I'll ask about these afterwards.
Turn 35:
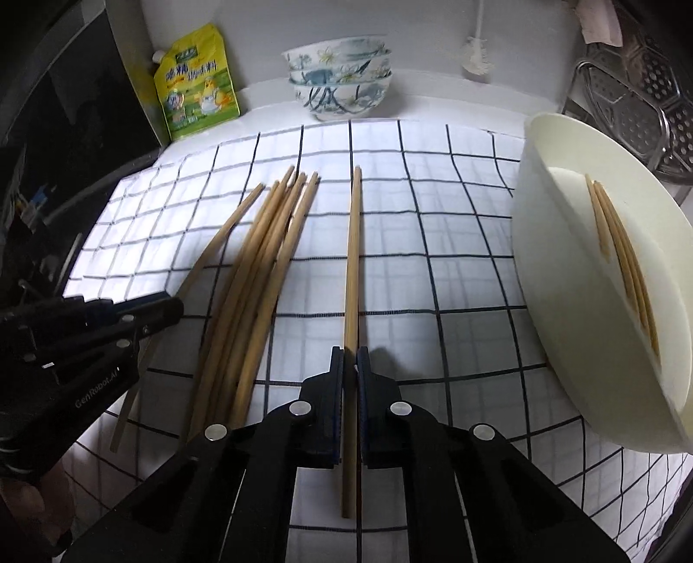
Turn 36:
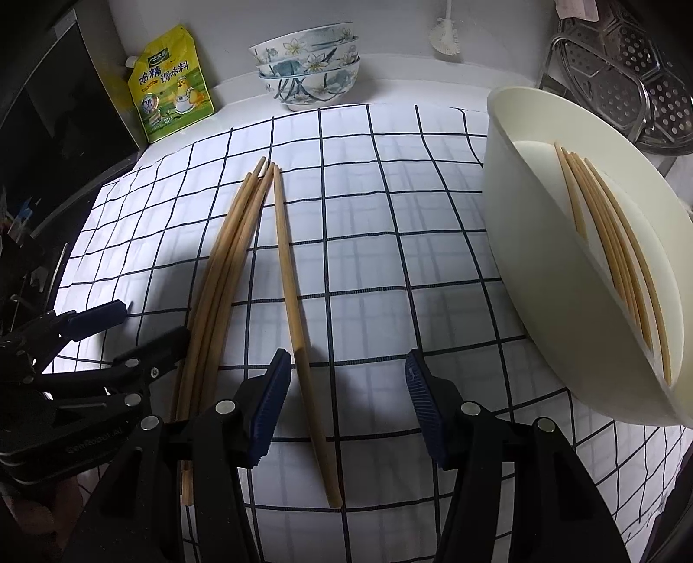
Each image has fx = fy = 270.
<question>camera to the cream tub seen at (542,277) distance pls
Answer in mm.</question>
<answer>Approximately 93 mm.</answer>
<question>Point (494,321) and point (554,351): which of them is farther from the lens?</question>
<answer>Point (494,321).</answer>
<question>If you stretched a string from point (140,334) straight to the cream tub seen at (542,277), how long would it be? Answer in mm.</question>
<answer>Approximately 243 mm.</answer>
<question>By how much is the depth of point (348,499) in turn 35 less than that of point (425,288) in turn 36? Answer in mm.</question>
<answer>52 mm.</answer>
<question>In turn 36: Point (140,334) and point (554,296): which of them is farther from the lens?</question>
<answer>Point (140,334).</answer>
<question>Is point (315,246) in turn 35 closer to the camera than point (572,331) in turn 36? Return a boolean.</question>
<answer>False</answer>
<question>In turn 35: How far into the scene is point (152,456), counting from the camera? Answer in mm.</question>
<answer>Approximately 109 mm.</answer>
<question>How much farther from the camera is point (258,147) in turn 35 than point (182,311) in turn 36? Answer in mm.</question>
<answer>73 mm.</answer>
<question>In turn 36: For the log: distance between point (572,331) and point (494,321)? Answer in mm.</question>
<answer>Approximately 56 mm.</answer>
